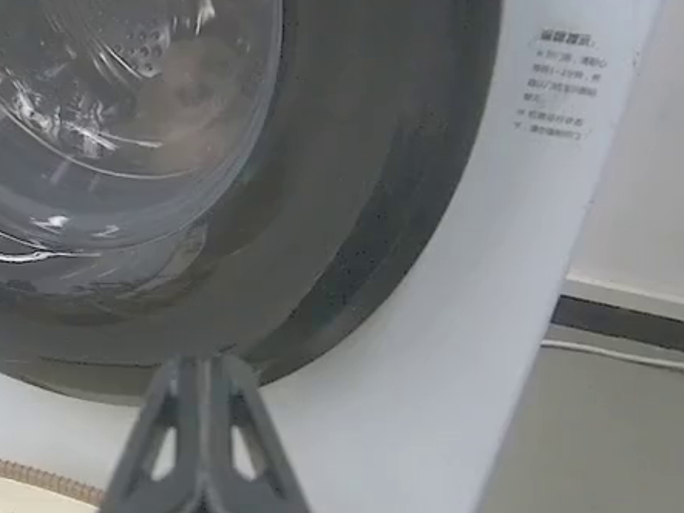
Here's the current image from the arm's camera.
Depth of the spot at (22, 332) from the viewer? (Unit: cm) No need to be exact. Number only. 47
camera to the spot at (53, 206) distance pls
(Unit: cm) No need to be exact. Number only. 50
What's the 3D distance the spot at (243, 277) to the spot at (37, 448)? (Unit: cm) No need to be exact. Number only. 31
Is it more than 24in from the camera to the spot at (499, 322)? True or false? False.
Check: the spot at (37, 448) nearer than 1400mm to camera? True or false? True.
